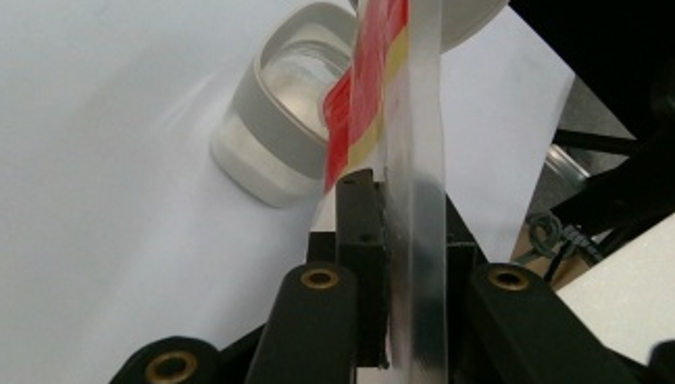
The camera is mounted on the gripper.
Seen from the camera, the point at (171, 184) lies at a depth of 27.5cm.
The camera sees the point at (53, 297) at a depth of 23.3cm.
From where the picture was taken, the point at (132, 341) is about 24.3cm away.
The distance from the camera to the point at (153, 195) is 26.8cm.
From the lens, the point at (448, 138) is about 38.2cm away.
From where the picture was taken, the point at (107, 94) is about 27.3cm away.
